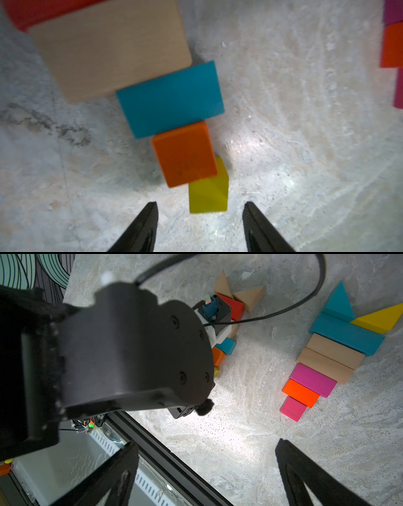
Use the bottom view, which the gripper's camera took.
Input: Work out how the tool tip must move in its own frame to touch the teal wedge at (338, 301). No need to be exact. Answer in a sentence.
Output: For the tool tip to get to the teal wedge at (338, 301), move it 201 millimetres right, 89 millimetres up and 180 millimetres forward.
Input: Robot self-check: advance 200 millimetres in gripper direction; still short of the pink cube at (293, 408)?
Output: No.
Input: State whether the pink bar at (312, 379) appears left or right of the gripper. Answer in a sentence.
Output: Horizontally, the pink bar at (312, 379) is offset from the gripper to the right.
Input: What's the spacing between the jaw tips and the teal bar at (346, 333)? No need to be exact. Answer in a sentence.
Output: Distance from the claw tips to the teal bar at (346, 333) is estimated at 277 millimetres.
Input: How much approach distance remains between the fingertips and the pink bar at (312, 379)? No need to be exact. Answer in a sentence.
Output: The remaining forward travel before the fingers are even with the pink bar at (312, 379) is 147 millimetres.
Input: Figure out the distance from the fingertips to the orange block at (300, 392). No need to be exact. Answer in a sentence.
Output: The orange block at (300, 392) lies roughly 219 millimetres from the fingertips.
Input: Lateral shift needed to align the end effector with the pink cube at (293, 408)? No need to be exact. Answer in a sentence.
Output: Taken left-right from the claw, the pink cube at (293, 408) is located 149 millimetres right.
